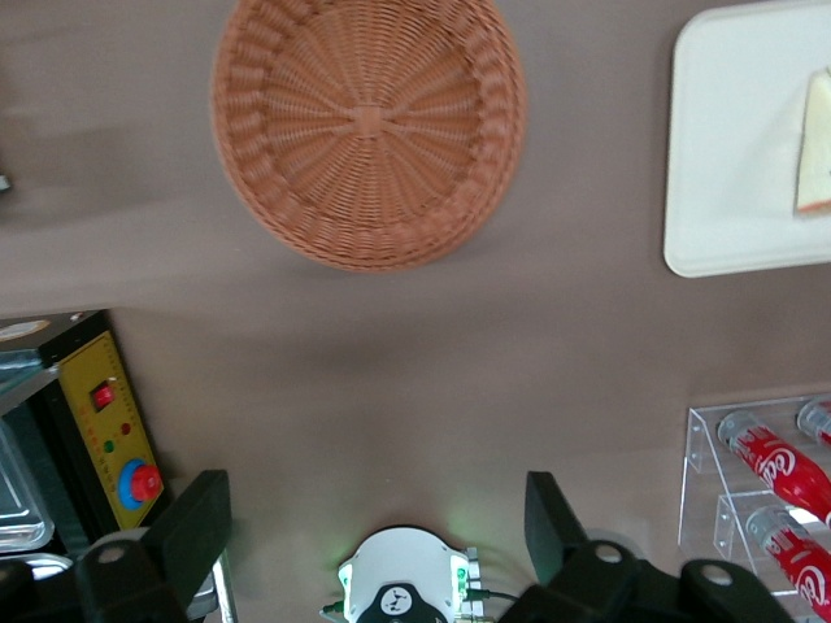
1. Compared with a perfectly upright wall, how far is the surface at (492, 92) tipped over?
28°
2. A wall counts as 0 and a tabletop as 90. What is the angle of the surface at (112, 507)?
5°
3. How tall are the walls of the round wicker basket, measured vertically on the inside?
0.044 m
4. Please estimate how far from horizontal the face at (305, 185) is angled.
5°
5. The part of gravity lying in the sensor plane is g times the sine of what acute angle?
20°
